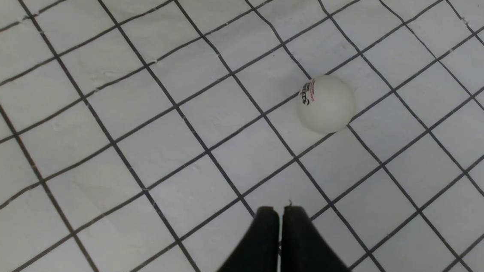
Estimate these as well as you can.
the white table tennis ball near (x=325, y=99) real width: 0.038 metres
